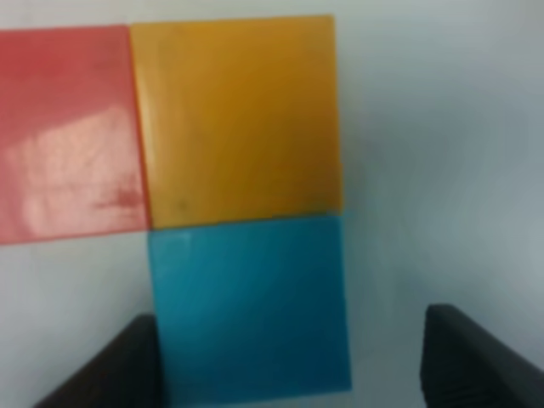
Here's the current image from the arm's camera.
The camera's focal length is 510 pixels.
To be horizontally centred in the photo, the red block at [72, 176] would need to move right.
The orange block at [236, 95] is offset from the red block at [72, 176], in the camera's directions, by 3.4 cm to the right, 1.7 cm up and 0.0 cm forward.
